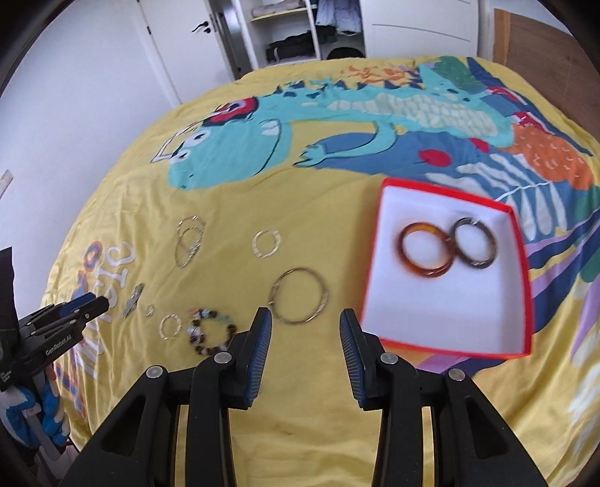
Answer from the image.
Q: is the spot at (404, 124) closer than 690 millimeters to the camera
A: Yes
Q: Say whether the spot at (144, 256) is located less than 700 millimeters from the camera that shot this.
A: Yes
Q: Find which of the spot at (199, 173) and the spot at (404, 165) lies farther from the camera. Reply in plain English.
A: the spot at (199, 173)
